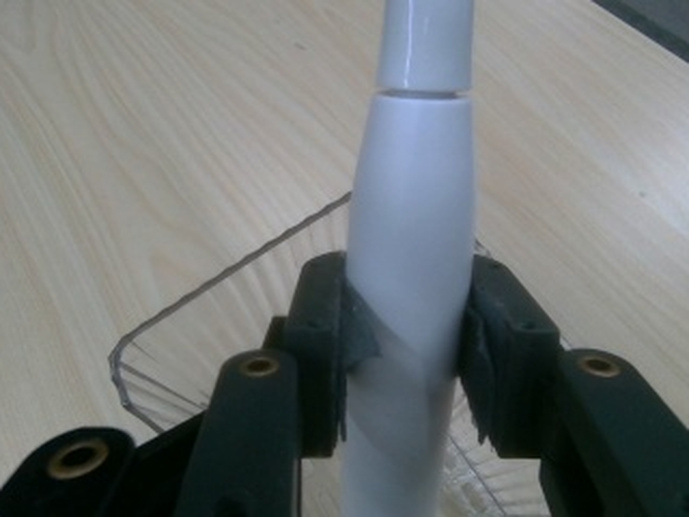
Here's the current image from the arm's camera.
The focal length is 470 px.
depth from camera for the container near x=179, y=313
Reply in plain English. Measured from the camera, the container near x=179, y=313 is 9.1 inches away.
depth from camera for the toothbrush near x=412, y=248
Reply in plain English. Measured from the camera, the toothbrush near x=412, y=248 is 3.2 inches away.
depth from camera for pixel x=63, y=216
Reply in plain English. Measured from the camera, pixel x=63, y=216 is 10.2 inches away.
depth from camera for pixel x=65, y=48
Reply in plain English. Measured from the camera, pixel x=65, y=48 is 12.8 inches away.
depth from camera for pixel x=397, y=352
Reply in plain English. Measured from the camera, pixel x=397, y=352 is 3.4 inches away.
